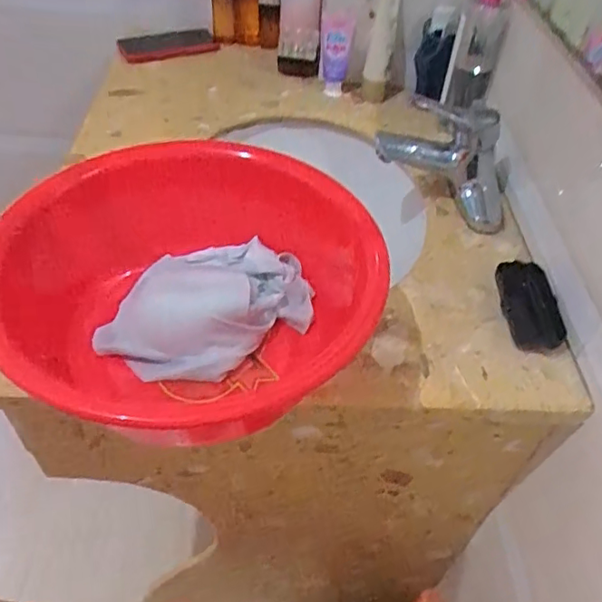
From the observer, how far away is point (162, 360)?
1.705 feet

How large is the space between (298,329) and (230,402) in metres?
0.097

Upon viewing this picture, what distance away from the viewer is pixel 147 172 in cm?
61.6

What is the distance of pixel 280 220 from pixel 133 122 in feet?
1.136

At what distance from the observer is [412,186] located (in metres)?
0.826

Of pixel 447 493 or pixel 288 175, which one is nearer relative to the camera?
pixel 288 175

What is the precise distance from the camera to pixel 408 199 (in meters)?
0.835

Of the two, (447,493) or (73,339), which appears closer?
(73,339)

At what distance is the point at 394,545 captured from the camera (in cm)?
84.0

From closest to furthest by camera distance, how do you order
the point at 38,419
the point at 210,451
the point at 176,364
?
1. the point at 176,364
2. the point at 38,419
3. the point at 210,451

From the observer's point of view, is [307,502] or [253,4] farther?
[253,4]

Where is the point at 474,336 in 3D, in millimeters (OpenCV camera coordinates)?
(178, 37, 583)

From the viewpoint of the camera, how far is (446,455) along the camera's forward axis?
64.1cm

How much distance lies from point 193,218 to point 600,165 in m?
0.503

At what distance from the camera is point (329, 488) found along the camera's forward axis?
27.58 inches

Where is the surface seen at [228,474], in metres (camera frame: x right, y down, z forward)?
(-0.084, 0.202, 0.664)

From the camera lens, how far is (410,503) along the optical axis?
73.9 centimetres

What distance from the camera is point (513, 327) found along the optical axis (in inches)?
23.22

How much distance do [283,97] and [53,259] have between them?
0.533 m

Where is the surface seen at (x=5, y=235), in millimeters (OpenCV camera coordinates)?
(-272, -61, 525)

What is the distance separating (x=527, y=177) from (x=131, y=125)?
59.3 centimetres

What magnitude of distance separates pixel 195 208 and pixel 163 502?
889 mm

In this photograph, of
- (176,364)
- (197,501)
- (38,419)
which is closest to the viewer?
(176,364)
